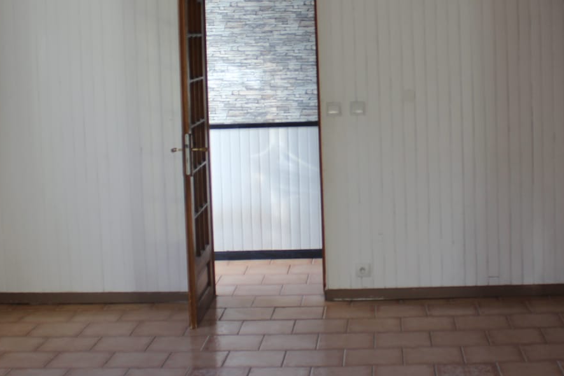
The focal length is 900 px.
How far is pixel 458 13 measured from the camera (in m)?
5.84

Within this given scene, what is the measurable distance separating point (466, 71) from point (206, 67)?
1.92 m

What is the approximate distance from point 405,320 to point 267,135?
96.6 inches

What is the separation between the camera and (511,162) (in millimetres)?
5980

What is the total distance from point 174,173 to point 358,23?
1644 mm

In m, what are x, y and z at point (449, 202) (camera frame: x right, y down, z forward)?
(1.14, 0.10, 6.09)

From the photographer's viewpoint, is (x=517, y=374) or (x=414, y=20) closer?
(x=517, y=374)

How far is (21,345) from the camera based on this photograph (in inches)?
226

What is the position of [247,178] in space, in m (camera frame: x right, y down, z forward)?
(-0.29, -0.09, 7.76)

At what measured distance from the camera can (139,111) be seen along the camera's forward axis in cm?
630

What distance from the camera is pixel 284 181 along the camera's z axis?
7695 millimetres

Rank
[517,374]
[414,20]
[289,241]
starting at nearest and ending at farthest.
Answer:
1. [517,374]
2. [414,20]
3. [289,241]

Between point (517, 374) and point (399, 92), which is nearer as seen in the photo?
point (517, 374)

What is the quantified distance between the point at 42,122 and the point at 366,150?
2271 mm

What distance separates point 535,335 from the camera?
17.5 feet

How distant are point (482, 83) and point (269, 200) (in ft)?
7.94

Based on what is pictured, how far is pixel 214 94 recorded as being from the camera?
7852 millimetres

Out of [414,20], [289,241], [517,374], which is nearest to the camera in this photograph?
[517,374]

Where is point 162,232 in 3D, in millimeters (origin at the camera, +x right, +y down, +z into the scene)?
(-824, 303, 6425)

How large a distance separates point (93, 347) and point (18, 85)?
1.96m

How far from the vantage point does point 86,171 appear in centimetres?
642

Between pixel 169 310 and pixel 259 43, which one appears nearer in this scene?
pixel 169 310

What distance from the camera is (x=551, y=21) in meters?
5.76
